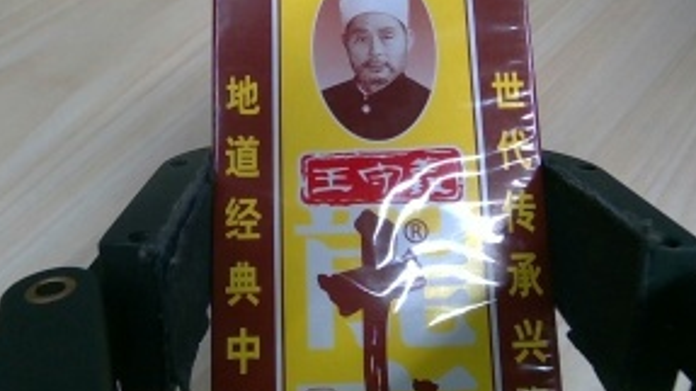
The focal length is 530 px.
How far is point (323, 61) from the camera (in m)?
0.084
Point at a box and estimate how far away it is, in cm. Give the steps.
Location: (384, 338)
Edges: (217, 179), (539, 179)
Size in pixels = 539 − 217 = 322 px
True size ≈ 5.0 cm
Depth = focal length × true size ÷ size in pixels = 530 × 5.0 ÷ 322 = 8.2 cm
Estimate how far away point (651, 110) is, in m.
0.177
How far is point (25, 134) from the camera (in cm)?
16.0
